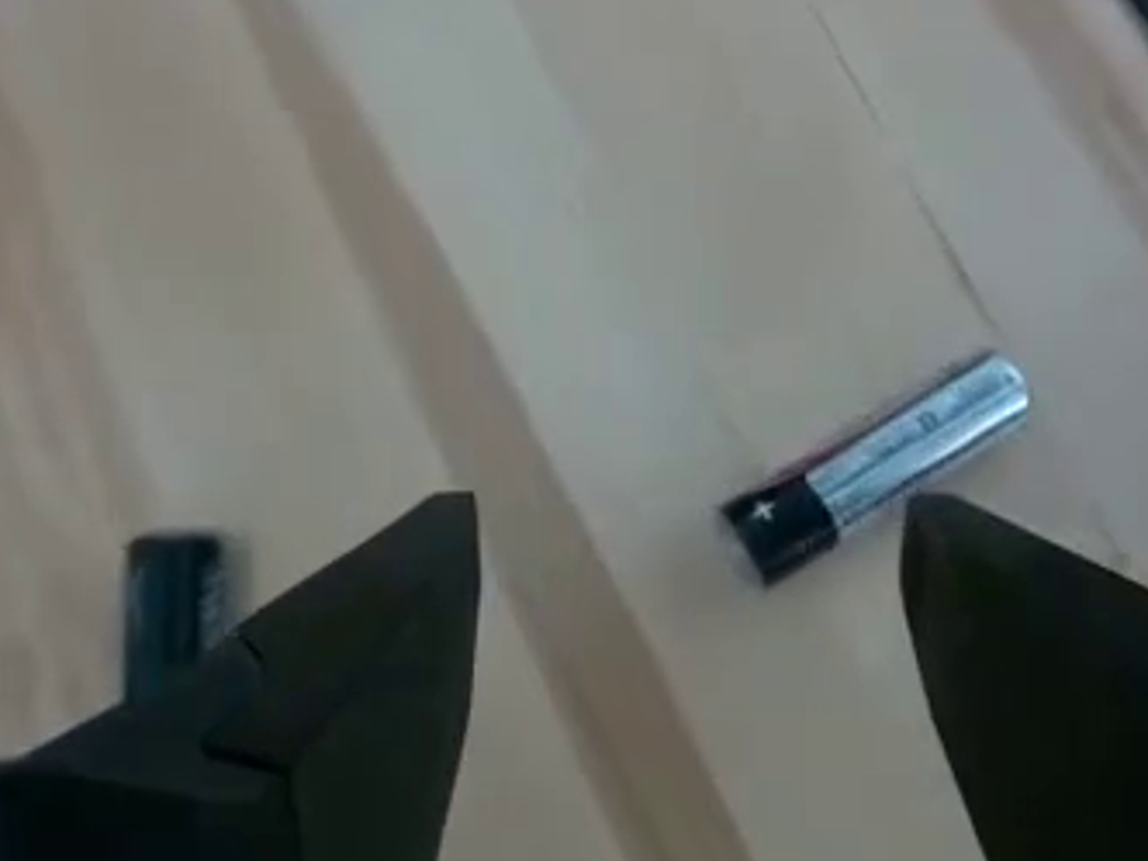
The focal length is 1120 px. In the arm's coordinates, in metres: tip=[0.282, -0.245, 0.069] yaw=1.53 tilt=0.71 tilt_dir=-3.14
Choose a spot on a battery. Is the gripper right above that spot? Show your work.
Battery: at (880, 465)
Where the gripper would land: (682, 629)
Gap right in the picture: about 0.029 m
Gap up in the picture: about 0.022 m
Picture right, in the arm's axes = (cos(yaw), sin(yaw)) = (cos(1.53), sin(1.53)) = (0.041, 0.999)
Picture up, in the arm's axes = (-sin(yaw), cos(yaw)) = (-0.999, 0.041)
Move = gap right * picture right + gap up * picture up = 0.029 * (0.041, 0.999) + 0.022 * (-0.999, 0.041) = (-0.021, 0.030) m
Target = tip + move = (0.282, -0.245) + (-0.021, 0.030) = (0.261, -0.215) m
Length of the move = sqrt((-0.021)^2 + 0.030^2) = 0.037 m
Lined up (within 0.02 m)? 0.037 >= 0.02, so no
